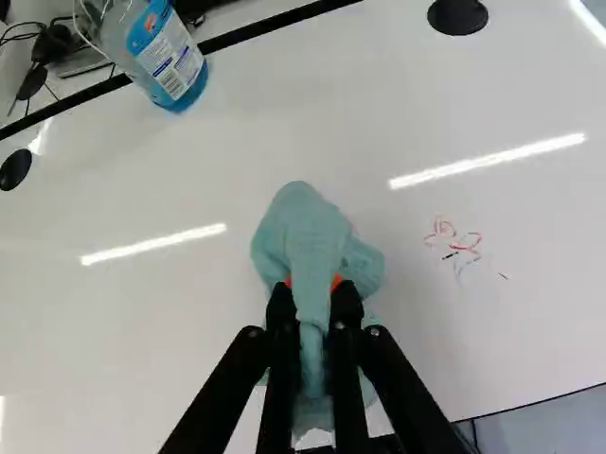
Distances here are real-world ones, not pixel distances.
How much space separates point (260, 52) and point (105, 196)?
0.350 metres

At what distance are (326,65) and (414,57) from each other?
13.1 centimetres

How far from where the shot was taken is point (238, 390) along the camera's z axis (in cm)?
10.2

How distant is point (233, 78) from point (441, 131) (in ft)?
1.110

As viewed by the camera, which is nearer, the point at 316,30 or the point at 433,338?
the point at 433,338

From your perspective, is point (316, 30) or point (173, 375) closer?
point (173, 375)

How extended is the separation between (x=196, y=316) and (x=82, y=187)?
1.021ft

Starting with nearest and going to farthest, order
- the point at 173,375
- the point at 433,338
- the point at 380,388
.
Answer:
the point at 380,388 → the point at 433,338 → the point at 173,375

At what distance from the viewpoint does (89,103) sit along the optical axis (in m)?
0.420

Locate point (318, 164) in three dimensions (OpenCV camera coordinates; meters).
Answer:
(0.008, -0.097, 0.312)

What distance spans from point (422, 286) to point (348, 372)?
18.6cm

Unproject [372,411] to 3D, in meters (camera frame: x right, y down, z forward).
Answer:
(0.062, 0.184, 0.230)

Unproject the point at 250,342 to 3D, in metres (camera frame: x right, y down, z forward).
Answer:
(-0.032, 0.057, 0.117)

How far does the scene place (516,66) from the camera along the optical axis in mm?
303

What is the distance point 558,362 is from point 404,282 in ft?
0.534

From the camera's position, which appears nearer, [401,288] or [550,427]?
[401,288]

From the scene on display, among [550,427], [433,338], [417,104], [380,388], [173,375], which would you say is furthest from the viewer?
[550,427]

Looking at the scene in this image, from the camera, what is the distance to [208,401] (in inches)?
3.53

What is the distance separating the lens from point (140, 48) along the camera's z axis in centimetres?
28.2

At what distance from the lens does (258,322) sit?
0.271m

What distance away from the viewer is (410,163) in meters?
0.292

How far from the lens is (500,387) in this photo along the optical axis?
218 millimetres

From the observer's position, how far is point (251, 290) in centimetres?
28.2
